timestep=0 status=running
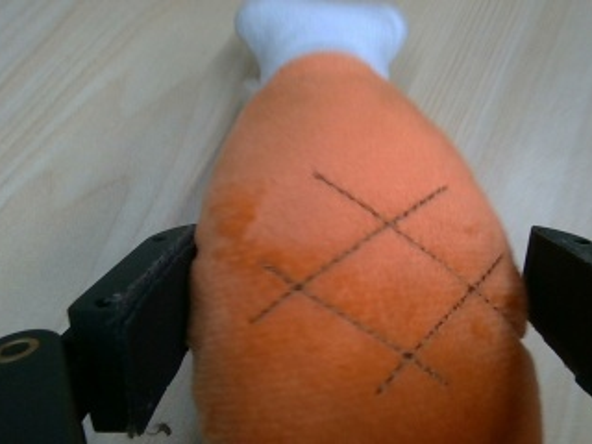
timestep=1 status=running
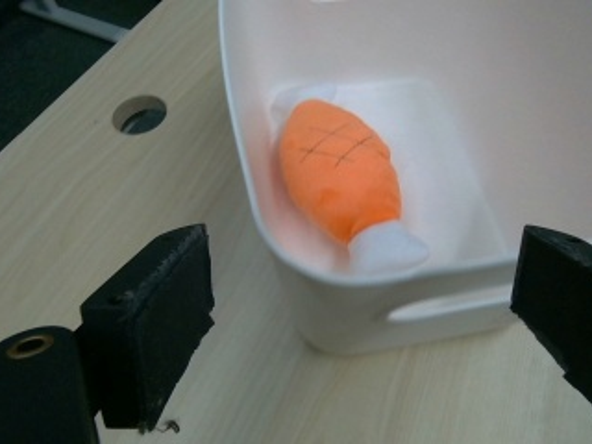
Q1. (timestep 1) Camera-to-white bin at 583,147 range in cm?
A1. About 21.6 cm.

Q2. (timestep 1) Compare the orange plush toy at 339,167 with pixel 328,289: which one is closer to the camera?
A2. Pixel 328,289.

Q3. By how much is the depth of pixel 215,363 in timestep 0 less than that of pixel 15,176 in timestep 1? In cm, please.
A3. 27.4 cm.

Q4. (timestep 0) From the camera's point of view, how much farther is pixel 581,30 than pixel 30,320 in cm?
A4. About 3.4 cm.

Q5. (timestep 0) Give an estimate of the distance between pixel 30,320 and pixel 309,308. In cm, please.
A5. About 9.3 cm.

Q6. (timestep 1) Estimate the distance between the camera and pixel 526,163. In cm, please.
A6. About 26.6 cm.

